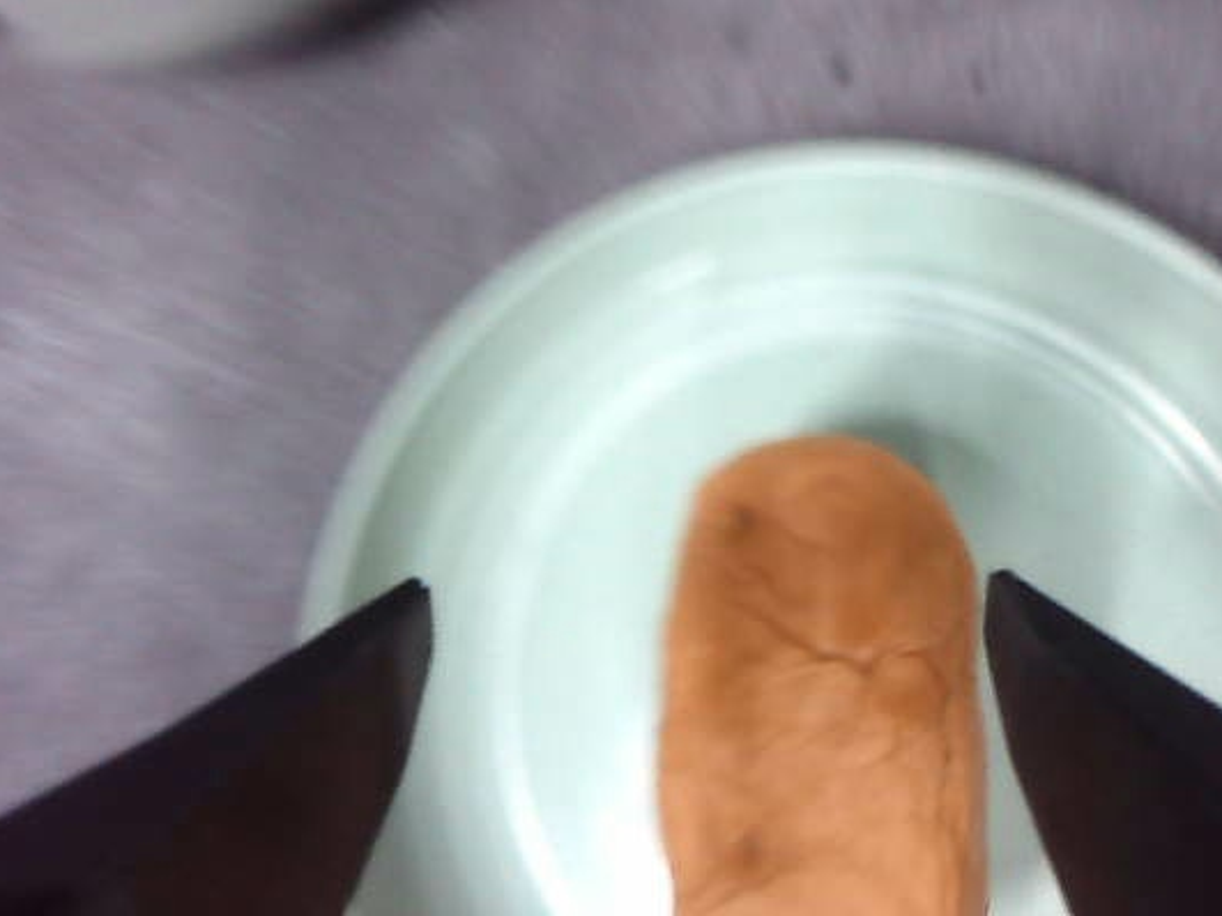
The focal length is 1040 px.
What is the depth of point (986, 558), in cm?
18.7
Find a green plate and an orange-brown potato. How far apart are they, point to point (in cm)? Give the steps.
Green plate: at (1135, 438), depth ~ 18.1 cm
Orange-brown potato: at (822, 744), depth ~ 14.5 cm
Gap in the image plane ~ 7.0 cm
Depth gap = 18.1 - 14.5 = 3.6 cm
Distance = sqrt(gap in the image plane**2 + depth gap**2) = sqrt(7.0**2 + 3.6**2) = 7.9 cm
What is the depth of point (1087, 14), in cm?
20.5
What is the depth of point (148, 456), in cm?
25.8
